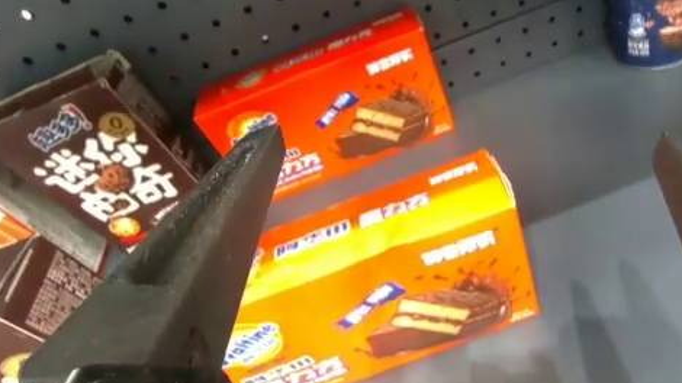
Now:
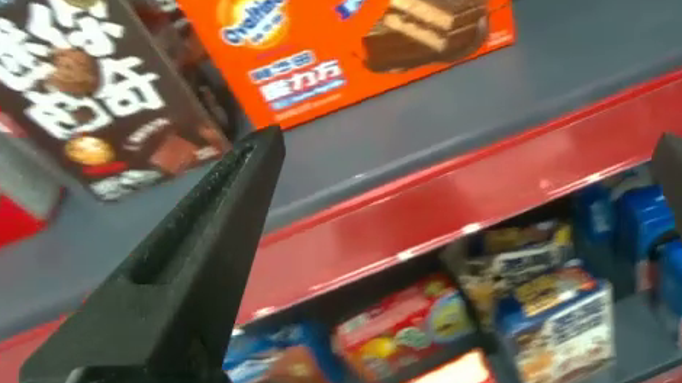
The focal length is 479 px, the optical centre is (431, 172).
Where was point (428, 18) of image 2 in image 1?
[442, 314]
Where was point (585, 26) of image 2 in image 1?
[620, 302]
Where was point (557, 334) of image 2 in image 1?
out of view
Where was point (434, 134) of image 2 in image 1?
out of view
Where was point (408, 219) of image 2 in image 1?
out of view
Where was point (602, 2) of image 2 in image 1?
[640, 258]
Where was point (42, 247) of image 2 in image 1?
out of view
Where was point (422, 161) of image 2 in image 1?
out of view
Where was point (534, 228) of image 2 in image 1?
hidden
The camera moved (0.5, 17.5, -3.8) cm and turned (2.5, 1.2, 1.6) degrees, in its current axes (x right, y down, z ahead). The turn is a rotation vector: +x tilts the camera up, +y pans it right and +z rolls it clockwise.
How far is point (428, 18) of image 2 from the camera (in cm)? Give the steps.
Match in image 1: (442, 314)
Lens distortion: small
Corrected for the turn = (442, 314) rotated by (-2.5, -1.2, -1.6) degrees = (436, 337)
Disparity in y = 337 - 18 = 319 px
Pixels from centre = 337 - 172 = 165 px
Depth = (focal length * move down - pixels from centre * move ahead) / disparity = (479 * 17.5 - 165 * (-3.8)) / 319 = (8382.5 - (-627)) / 319 = 9009.5 / 319 = 28.2 cm
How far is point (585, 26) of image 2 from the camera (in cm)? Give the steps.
Match in image 1: (620, 302)
Lens distortion: small
Corrected for the turn = (620, 302) rotated by (-2.5, -1.2, -1.6) degrees = (615, 318)
Disparity in y = 318 - 26 = 292 px
Pixels from centre = 318 - 172 = 146 px
Depth = (focal length * move down - pixels from centre * move ahead) / disparity = (479 * 17.5 - 146 * (-3.8)) / 292 = (8382.5 - (-554.8)) / 292 = 8937.3 / 292 = 30.6 cm
